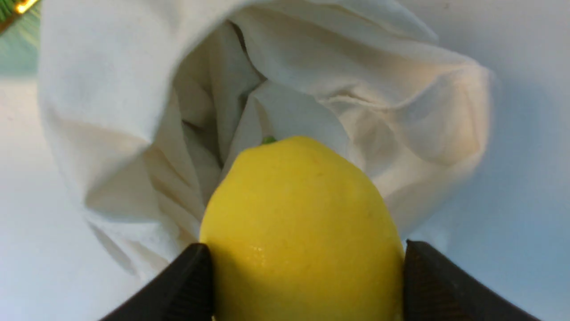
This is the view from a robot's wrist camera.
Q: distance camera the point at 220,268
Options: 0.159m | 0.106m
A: 0.106m
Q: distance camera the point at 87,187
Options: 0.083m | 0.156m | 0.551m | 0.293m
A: 0.156m
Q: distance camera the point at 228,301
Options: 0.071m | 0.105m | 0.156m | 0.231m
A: 0.105m
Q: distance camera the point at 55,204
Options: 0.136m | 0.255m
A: 0.255m
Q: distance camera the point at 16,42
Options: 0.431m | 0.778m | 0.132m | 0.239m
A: 0.239m
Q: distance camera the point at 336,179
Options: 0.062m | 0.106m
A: 0.106m
